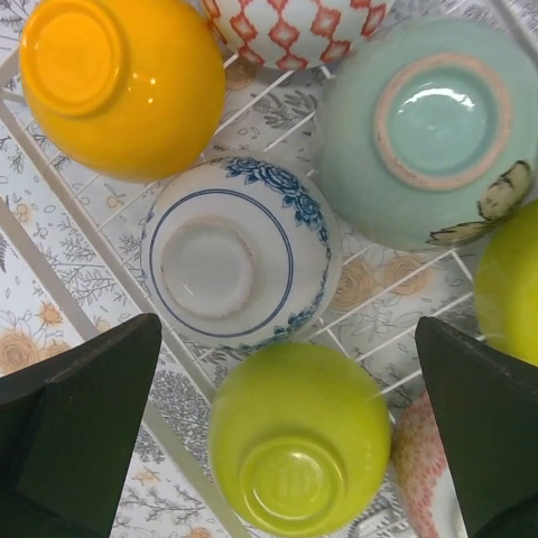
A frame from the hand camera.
Input: Using the wrist camera's axes, express the position of the yellow-green bowl at pixel (298, 436) relative to the blue-white bowl at pixel (241, 247) as left/right, up/down and forward/back distances. In cm, please.
Output: right 2.6 centimetres, down 9.1 centimetres and forward 0.9 centimetres
Input: Does the blue-white bowl at pixel (241, 247) measure under 6 centimetres across?
Output: no
